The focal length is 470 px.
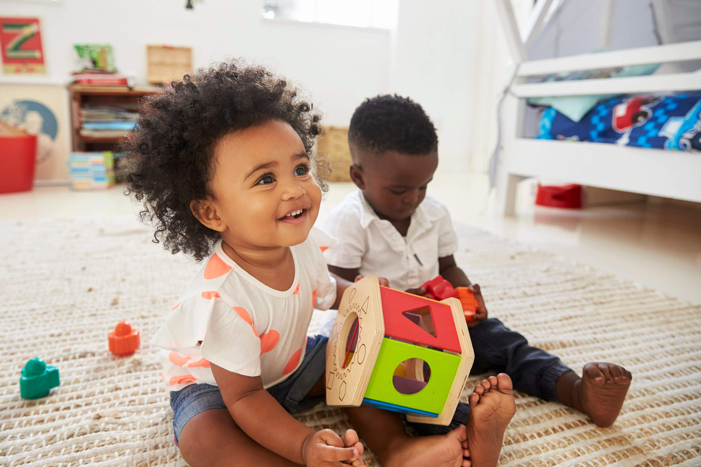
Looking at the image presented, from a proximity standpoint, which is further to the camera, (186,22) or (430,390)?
(186,22)

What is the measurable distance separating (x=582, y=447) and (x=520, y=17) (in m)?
3.49

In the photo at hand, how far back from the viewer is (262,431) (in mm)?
529

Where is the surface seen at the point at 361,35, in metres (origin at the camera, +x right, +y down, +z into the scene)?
(0.08, -1.50, 3.58)

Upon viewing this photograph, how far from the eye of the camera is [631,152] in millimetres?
1521

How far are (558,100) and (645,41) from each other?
0.73 meters

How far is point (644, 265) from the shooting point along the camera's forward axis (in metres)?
1.44

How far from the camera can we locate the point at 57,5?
283 centimetres

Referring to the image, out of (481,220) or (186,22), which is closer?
(481,220)

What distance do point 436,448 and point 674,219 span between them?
2117mm

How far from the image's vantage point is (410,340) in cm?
54

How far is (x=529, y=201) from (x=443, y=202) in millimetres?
513

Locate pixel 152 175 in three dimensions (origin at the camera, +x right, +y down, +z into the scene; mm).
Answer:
(-243, -71, 578)

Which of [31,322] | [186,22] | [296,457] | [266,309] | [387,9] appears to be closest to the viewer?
[296,457]

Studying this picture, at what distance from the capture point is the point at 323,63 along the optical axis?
3.49 metres

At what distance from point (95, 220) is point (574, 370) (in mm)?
1796

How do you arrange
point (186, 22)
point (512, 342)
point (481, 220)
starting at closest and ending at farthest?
point (512, 342), point (481, 220), point (186, 22)

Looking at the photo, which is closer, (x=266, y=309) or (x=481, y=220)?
(x=266, y=309)

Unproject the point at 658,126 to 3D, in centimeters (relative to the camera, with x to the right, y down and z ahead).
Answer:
(94, -32, 143)

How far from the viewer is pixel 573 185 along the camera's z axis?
2.39m

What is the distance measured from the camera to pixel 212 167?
1.85 feet

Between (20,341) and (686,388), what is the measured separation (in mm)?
1178

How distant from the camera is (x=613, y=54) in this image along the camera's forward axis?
161 cm
